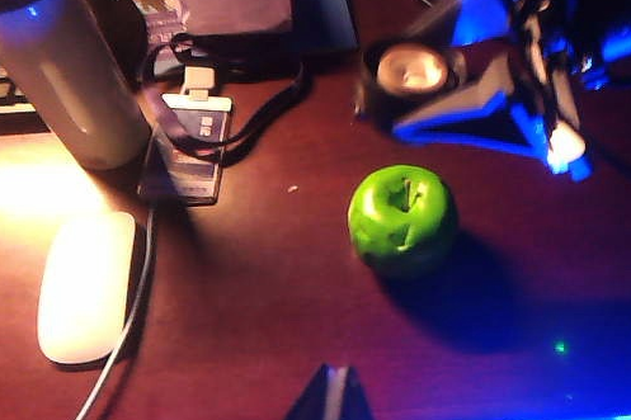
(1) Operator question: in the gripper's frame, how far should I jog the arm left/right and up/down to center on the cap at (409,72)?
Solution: Right: 17 millimetres / down: 44 millimetres.
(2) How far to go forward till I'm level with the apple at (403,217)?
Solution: Roughly 257 millimetres.
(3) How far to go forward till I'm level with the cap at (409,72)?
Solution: Roughly 243 millimetres.
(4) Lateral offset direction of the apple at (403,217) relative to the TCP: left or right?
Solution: Right.
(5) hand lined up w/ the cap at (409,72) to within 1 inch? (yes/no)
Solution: No.
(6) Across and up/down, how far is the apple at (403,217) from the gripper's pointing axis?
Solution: Right: 15 millimetres / down: 156 millimetres.
